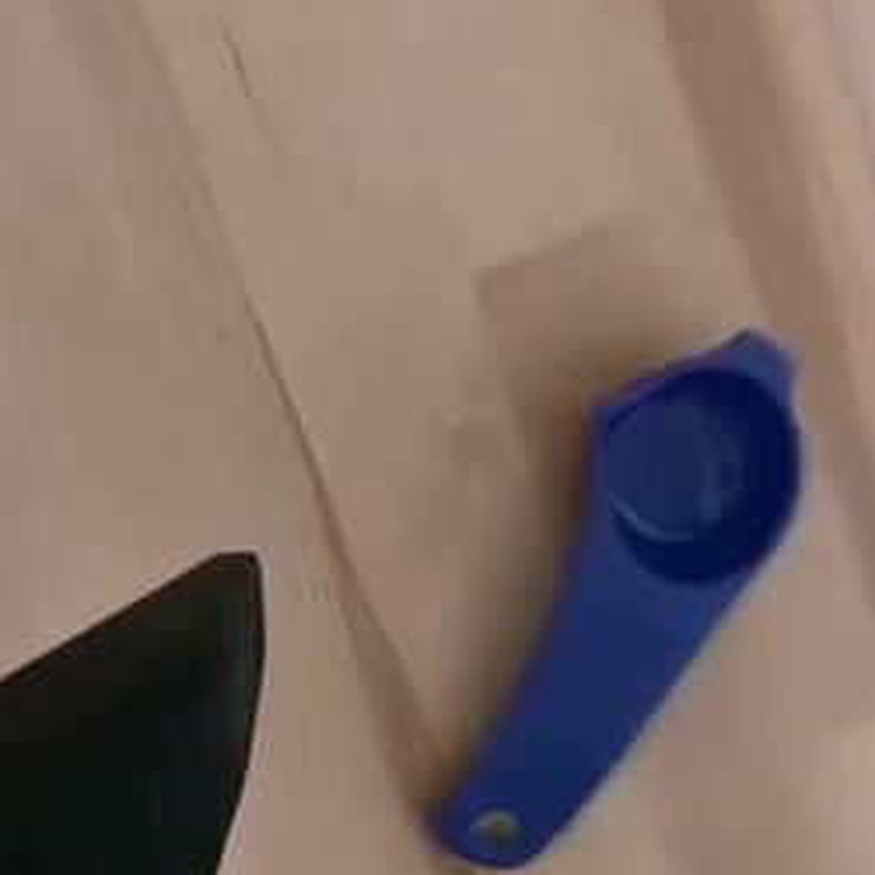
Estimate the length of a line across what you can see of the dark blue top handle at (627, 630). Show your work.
Physical size ~ 12.4 cm
Endpoints: (544, 845), (744, 333)
Size in the image = sqrt((744 - 544)**2 + (845 - 333)**2) = 550 px
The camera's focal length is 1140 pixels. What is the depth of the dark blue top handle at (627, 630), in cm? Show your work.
Distance from the camera = focal length * physical size / size in the image = 1140 * 12.4 / 550 = 25.7 cm
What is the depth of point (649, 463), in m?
0.260
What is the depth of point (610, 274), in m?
0.267
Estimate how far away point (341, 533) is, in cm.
24.2
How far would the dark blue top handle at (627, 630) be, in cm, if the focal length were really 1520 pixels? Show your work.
Distance from the camera = focal length * physical size / size in the image = 1520 * 12.4 / 550 = 34.3 cm
